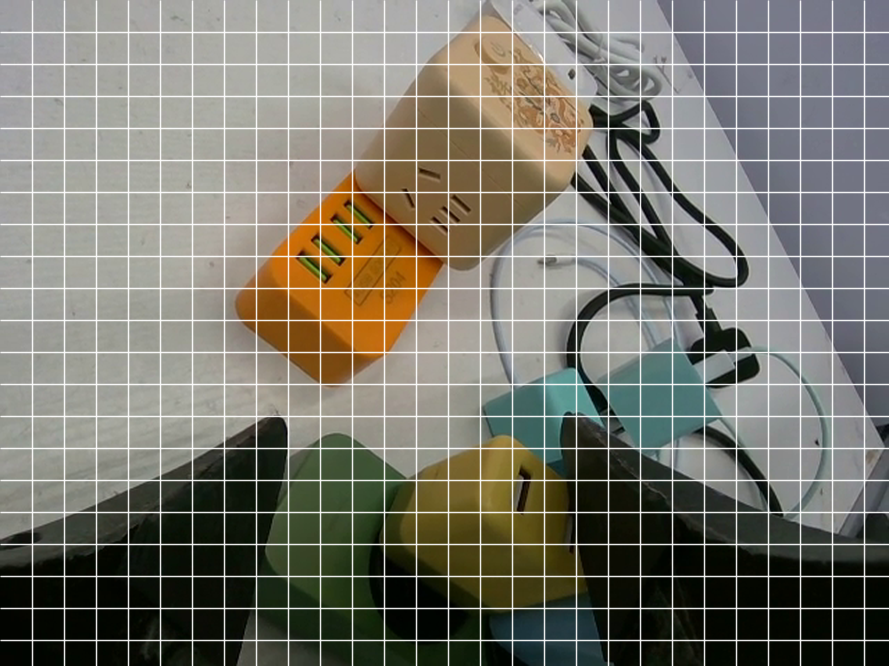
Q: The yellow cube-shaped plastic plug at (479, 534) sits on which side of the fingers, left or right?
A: Right
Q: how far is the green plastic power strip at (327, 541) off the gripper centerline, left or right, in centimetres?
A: Left 2.5 cm
